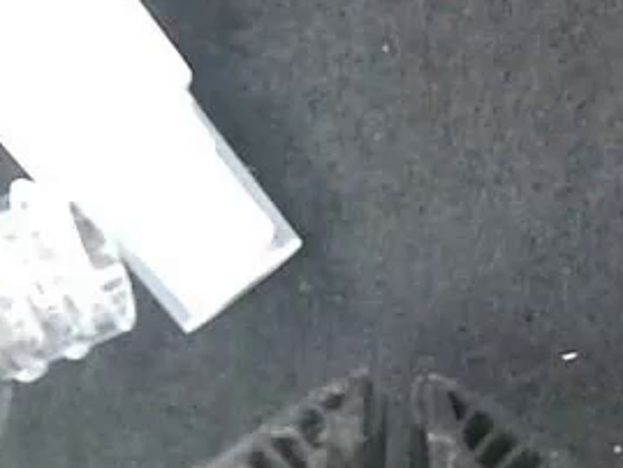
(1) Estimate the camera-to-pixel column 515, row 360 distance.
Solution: ~14.2 centimeters
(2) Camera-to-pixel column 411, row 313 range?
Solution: ~14.4 centimeters
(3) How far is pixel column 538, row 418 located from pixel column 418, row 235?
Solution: ~3.0 centimeters
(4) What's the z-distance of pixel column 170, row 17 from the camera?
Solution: ~14.6 centimeters
